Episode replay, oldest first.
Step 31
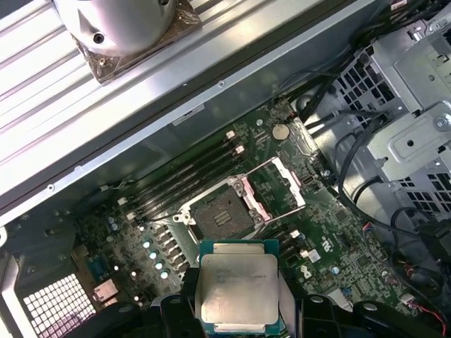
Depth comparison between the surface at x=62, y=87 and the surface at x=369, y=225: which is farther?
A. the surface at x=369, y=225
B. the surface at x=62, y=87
B
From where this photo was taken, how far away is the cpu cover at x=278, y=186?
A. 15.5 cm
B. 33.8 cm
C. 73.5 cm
B
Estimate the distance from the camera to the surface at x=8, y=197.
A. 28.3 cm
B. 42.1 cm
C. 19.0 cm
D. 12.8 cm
C
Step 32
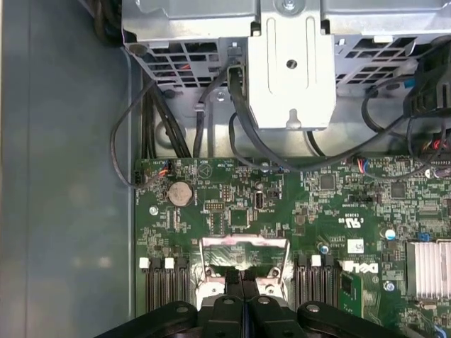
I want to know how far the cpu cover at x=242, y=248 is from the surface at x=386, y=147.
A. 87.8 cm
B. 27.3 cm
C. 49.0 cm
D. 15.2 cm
D
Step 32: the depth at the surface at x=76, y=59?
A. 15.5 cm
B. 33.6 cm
A
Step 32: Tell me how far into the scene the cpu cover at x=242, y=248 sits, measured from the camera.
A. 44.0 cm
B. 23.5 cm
B
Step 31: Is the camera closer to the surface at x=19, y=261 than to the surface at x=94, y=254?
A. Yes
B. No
A
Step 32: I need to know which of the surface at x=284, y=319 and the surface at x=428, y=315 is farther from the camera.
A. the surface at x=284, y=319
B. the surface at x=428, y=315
B
